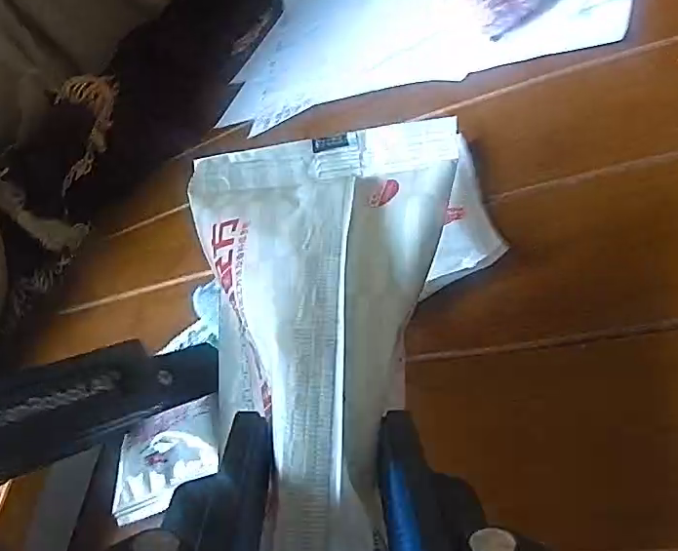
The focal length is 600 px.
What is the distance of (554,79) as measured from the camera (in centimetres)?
23.9

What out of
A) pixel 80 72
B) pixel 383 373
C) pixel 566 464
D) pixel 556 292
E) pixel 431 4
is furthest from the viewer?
pixel 80 72

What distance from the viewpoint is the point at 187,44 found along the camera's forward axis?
19.95 inches

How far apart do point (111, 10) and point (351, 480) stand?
0.63 meters

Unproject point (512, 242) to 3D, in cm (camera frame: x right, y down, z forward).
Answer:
(6.1, -1.2, 20.6)

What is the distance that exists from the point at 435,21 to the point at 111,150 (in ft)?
0.93

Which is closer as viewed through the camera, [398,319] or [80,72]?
[398,319]

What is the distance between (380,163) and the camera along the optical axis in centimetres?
13.7

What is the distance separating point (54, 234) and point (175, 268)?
0.616 feet

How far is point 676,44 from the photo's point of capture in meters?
0.20

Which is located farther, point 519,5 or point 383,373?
point 519,5

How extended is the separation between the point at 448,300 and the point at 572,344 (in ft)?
0.17

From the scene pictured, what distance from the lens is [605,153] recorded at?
201 millimetres

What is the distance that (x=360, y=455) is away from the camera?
4.30 inches

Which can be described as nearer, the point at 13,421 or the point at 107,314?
the point at 13,421

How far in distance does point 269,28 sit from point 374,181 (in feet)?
1.32

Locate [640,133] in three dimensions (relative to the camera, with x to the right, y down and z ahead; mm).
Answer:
(111, -52, 196)

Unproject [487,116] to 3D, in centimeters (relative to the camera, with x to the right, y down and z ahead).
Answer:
(6.5, -7.0, 25.2)

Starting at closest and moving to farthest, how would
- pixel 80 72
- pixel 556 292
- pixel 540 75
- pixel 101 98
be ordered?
1. pixel 556 292
2. pixel 540 75
3. pixel 101 98
4. pixel 80 72

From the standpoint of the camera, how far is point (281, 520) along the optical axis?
108 mm

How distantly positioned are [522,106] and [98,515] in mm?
270

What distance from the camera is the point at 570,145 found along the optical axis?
0.702 feet

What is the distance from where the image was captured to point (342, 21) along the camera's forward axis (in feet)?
1.29
